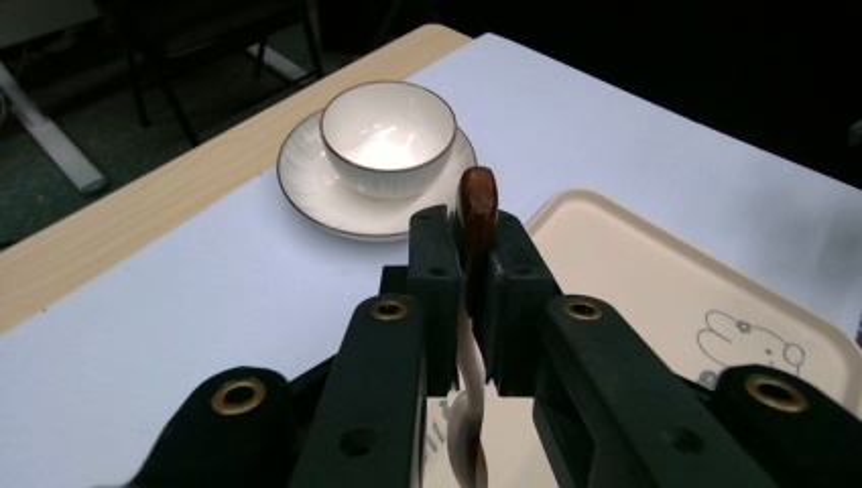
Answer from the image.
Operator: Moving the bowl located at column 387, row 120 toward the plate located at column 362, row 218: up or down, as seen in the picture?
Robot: down
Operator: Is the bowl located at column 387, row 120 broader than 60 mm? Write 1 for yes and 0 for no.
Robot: 1
